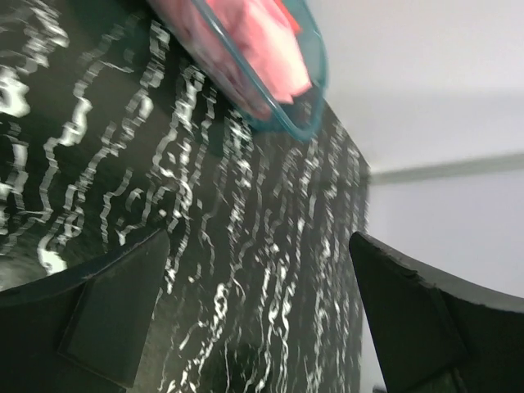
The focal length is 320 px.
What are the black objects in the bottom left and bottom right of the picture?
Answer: The gripper's fingers
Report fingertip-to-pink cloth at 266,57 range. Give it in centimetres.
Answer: 30.6 centimetres
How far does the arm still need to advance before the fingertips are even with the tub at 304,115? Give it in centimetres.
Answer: 37.2 centimetres
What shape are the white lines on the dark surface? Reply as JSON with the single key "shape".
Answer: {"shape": "wavy"}
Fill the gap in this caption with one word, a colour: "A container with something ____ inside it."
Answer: Pink
